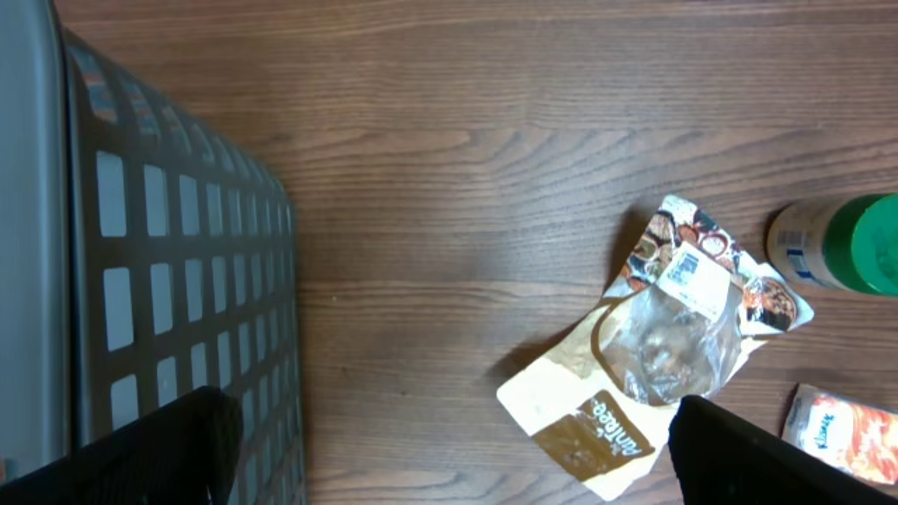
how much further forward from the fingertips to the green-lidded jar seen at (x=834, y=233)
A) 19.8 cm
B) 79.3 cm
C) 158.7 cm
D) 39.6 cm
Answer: A
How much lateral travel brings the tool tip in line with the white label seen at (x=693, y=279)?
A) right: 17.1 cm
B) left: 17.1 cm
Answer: A
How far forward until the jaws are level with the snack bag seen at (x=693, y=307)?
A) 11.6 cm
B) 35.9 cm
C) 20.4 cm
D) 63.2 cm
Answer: C
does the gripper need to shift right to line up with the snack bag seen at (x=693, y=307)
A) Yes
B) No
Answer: A
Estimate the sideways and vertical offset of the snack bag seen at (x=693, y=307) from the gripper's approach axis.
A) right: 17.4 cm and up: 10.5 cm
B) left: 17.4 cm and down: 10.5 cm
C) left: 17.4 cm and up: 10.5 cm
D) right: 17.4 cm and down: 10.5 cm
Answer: D
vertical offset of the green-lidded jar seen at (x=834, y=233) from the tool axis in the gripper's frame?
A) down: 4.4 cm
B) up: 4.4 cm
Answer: A
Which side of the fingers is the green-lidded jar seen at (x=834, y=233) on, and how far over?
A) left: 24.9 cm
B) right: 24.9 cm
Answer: B
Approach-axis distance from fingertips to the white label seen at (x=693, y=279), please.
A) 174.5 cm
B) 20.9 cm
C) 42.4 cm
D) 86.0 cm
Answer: B
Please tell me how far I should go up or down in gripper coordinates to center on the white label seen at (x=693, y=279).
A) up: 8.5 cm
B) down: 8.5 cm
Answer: B
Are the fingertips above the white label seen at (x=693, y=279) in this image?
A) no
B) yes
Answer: A
